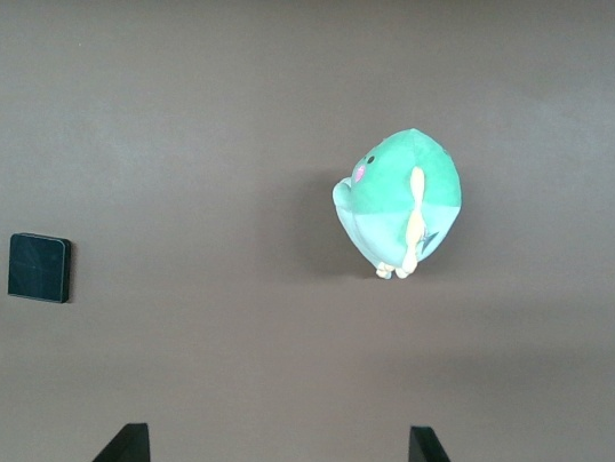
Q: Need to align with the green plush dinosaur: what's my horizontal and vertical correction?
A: right by 0.089 m, then up by 0.100 m
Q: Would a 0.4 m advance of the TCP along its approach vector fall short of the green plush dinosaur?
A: no
